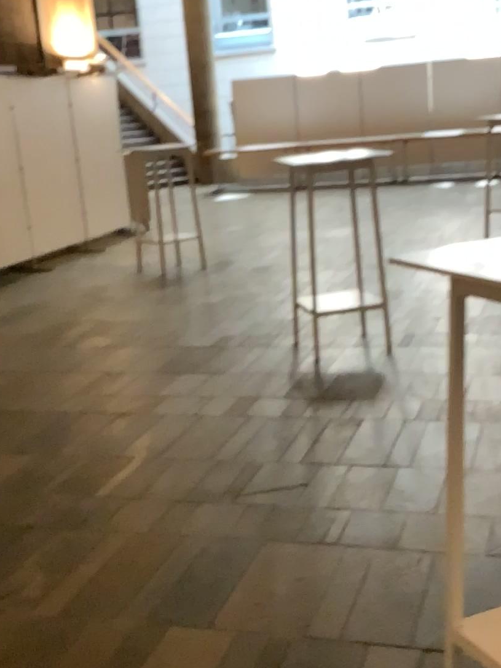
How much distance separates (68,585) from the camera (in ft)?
11.0

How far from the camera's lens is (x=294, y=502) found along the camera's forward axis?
387cm

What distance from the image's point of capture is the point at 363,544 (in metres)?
3.48

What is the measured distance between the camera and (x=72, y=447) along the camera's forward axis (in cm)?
465

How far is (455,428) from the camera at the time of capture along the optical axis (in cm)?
278

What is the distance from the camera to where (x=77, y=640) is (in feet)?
9.83

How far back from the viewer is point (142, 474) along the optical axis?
14.0ft

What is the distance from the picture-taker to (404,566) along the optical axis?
3.29 m

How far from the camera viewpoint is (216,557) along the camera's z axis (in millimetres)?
3448
